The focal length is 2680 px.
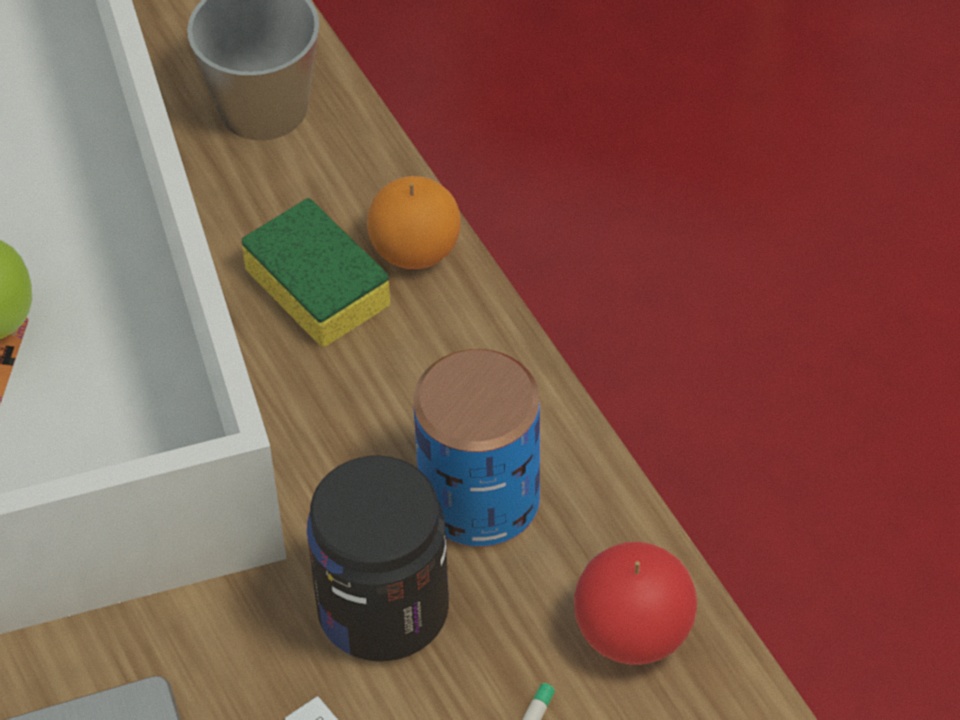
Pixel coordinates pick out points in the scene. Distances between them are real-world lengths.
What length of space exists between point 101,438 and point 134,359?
0.064 meters

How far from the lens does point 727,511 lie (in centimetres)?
264.0

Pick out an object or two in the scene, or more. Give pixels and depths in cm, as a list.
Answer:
- jar [378, 558]: 149.7 cm
- cup [254, 48]: 184.8 cm

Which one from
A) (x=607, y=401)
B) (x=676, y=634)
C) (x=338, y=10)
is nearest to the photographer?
(x=676, y=634)

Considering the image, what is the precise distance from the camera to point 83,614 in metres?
1.608

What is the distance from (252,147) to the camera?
5.998ft

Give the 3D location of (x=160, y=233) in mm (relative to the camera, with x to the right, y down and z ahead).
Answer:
(-212, -84, 1780)

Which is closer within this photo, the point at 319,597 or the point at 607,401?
the point at 319,597

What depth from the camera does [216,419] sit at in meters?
1.689

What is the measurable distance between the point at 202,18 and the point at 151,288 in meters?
0.192

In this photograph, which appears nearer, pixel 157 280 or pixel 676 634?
pixel 676 634

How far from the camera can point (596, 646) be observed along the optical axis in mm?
1554

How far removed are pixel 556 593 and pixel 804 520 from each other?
3.468 ft

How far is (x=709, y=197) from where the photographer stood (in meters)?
2.881

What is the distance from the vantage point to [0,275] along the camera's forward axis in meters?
1.683

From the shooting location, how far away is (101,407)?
1.696 m

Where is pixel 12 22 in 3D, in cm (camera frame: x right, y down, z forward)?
(-33.1, -23.9, 189.9)

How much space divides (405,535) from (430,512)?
0.021 metres
